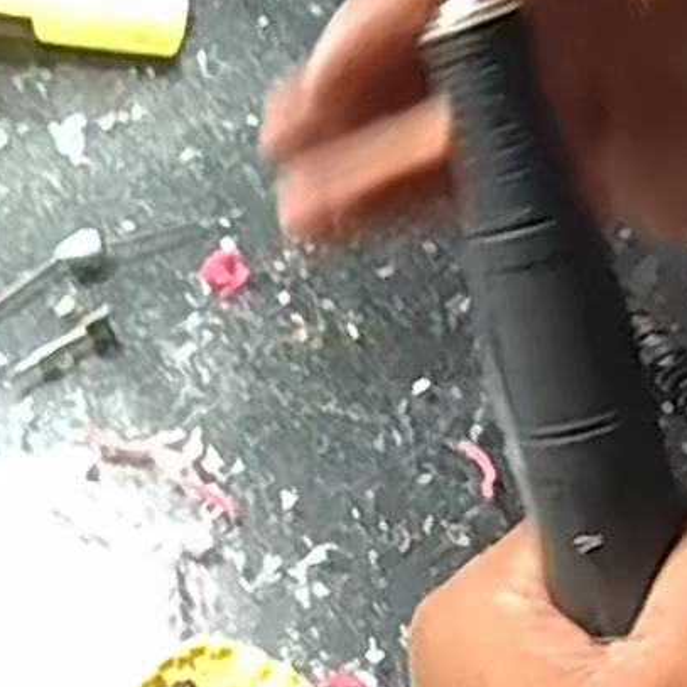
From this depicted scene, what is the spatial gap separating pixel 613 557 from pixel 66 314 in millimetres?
211

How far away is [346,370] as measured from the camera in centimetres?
36.2

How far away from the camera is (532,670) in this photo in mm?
219

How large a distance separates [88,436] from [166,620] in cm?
6.7

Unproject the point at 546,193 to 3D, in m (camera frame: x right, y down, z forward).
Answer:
(0.034, -0.025, 0.213)

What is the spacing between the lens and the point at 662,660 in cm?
20.6

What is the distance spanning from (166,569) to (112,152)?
0.161 m

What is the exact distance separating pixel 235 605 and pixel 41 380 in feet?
0.319

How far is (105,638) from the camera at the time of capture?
0.310 meters

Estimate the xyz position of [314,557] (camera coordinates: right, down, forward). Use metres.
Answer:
(-0.008, 0.057, 0.323)

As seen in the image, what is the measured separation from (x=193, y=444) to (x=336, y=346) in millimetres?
53

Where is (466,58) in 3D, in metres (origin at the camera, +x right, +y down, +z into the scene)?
(0.020, -0.045, 0.208)

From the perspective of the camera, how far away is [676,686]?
20.3cm

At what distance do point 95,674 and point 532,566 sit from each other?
126 millimetres

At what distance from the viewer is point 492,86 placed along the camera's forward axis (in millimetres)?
208

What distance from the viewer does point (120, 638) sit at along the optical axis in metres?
0.309

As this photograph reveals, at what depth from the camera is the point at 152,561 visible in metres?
0.323

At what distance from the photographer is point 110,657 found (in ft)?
1.006
